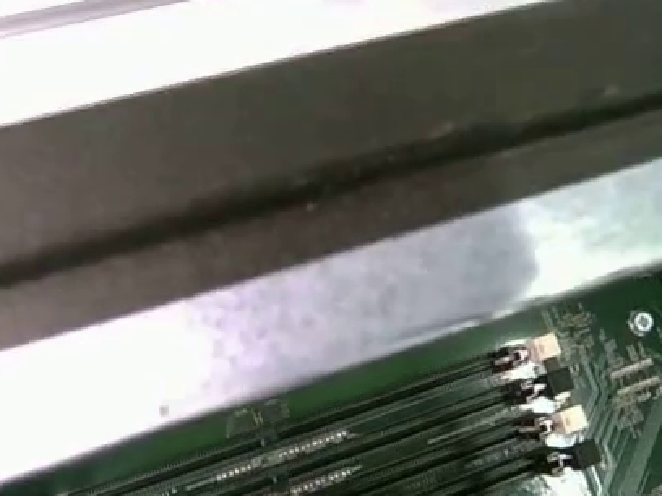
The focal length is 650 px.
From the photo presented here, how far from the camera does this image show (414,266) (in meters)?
0.038

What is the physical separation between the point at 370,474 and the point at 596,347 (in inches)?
3.12

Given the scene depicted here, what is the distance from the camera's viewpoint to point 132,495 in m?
0.171

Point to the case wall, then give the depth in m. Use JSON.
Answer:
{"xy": [361, 179], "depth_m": 0.038}

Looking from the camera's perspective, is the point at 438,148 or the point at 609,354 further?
the point at 609,354

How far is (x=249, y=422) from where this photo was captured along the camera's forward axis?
0.178m

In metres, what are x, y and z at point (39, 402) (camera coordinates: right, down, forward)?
(-0.015, 0.008, 0.035)

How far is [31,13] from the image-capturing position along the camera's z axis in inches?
8.88

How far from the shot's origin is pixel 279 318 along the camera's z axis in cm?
3.6

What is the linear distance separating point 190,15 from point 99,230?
210 mm

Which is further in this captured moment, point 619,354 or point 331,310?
point 619,354

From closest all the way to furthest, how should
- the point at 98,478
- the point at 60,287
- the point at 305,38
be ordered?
1. the point at 60,287
2. the point at 98,478
3. the point at 305,38

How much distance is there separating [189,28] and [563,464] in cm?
18.3

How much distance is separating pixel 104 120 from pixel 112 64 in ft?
0.657

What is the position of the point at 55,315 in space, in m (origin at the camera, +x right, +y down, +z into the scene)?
(-0.015, 0.004, 0.036)

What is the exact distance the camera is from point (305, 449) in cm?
17.6

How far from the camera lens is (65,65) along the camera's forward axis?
220 mm

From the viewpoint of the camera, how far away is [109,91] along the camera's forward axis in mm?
218
